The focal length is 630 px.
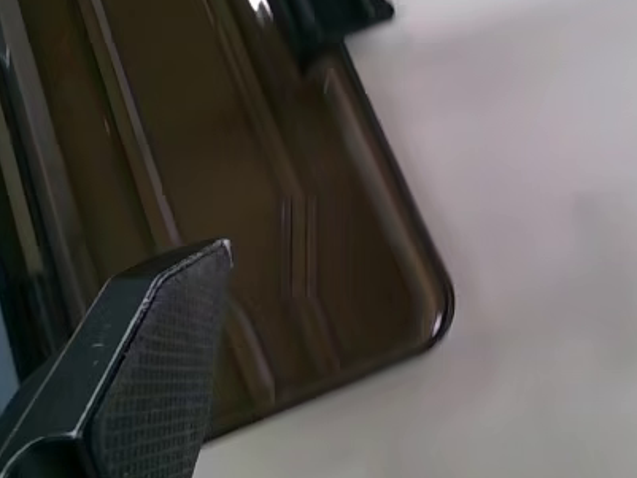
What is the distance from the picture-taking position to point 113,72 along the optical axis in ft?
0.558

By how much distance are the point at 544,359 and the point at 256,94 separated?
99 mm

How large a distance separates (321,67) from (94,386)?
126mm

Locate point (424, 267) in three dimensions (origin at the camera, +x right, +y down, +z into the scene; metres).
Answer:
(0.026, 0.007, 0.152)

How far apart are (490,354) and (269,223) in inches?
2.43

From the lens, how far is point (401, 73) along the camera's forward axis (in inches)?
6.82

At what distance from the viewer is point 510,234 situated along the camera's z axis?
15.5cm

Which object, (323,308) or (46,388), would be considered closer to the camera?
(46,388)

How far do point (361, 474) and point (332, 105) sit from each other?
0.303ft

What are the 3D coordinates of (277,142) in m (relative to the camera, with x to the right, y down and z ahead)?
(-0.011, -0.025, 0.165)

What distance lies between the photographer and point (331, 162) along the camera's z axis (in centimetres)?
16.3

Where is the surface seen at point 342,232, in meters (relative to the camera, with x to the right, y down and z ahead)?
(0.006, -0.002, 0.157)

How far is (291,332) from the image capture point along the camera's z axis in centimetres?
14.8

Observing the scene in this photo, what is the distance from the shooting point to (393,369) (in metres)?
0.145

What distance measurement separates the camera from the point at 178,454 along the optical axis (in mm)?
79

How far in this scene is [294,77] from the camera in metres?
0.171

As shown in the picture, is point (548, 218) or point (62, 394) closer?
point (62, 394)

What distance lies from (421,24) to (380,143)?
1.69 inches

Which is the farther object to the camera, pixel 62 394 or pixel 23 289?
pixel 23 289

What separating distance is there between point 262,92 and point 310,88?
0.042 ft

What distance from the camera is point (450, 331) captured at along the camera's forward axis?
14.8cm
